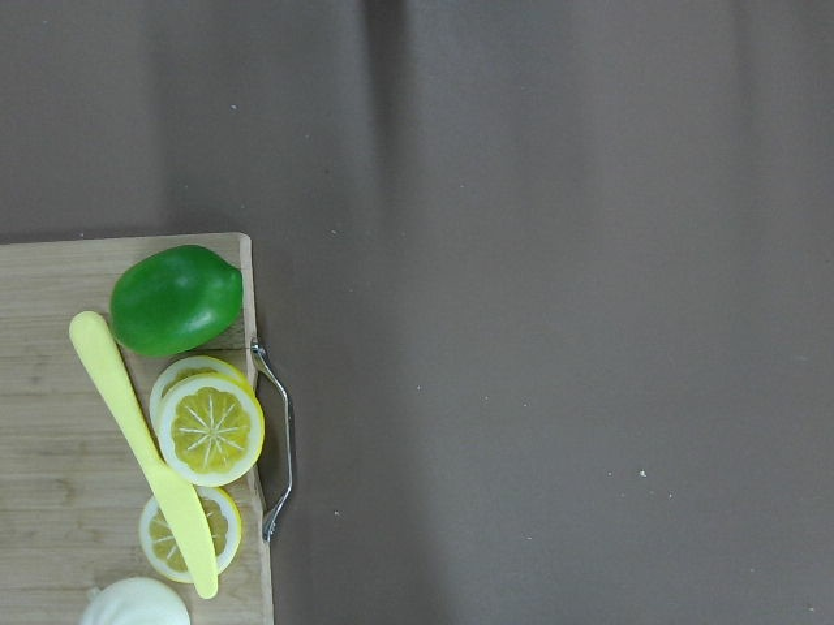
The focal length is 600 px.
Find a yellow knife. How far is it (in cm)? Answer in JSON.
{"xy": [91, 337], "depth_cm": 33.1}
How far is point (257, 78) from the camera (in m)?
0.343
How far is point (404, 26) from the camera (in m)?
0.337
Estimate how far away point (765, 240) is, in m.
0.331
